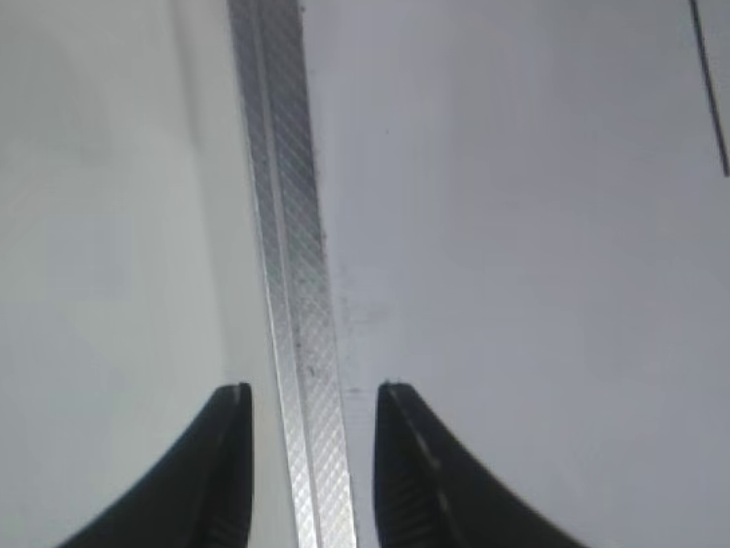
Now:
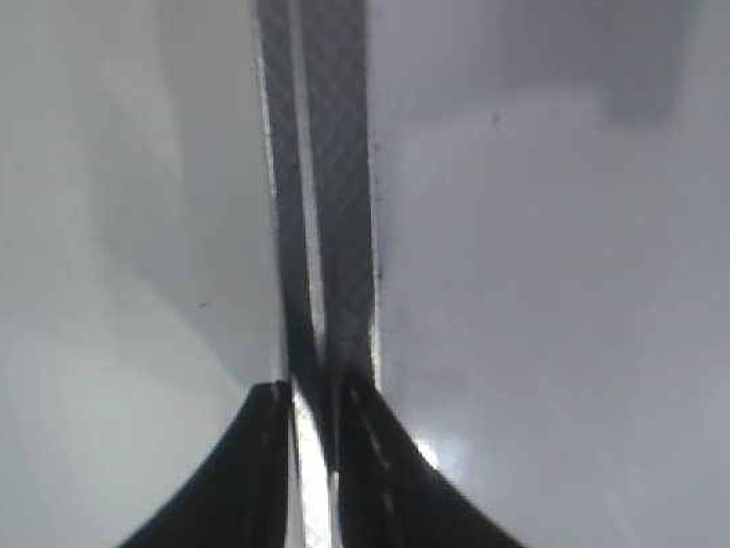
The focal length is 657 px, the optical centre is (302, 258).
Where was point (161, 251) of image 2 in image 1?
[185, 223]
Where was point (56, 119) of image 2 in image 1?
[122, 141]
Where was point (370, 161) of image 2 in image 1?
[314, 161]
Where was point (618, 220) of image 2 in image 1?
[475, 194]
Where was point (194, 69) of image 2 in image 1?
[205, 108]
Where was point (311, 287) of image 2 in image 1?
[281, 245]
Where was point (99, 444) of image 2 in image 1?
[143, 361]
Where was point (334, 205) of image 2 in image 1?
[293, 190]
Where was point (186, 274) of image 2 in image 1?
[201, 238]
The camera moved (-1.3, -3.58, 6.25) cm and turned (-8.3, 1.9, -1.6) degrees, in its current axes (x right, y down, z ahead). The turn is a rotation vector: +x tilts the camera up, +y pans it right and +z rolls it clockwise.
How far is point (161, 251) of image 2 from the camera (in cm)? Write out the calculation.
Match in image 1: (185, 223)
Lens distortion: small
Corrected for the turn = (185, 223) rotated by (8.3, -1.9, 1.6) degrees = (162, 122)
Parallax in y = 122 - 251 = -129 px
Pixels from centre = 122 - 258 = -136 px
Depth = (focal length * move down - pixels from centre * move ahead) / parallax = (657 * (-3.58) - (-136) * 6.25) / (-129) = (-2352.06 - (-850)) / (-129) = -1502.06 / (-129) = 11.6 cm
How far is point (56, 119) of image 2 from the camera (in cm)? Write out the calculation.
Match in image 1: (122, 141)
Lens distortion: small
Corrected for the turn = (122, 141) rotated by (8.3, -1.9, 1.6) degrees = (96, 32)
Parallax in y = 32 - 119 = -87 px
Pixels from centre = 32 - 258 = -226 px
Depth = (focal length * move down - pixels from centre * move ahead) / parallax = (657 * (-3.58) - (-226) * 6.25) / (-87) = (-2352.06 - (-1412.5)) / (-87) = -939.56 / (-87) = 10.8 cm
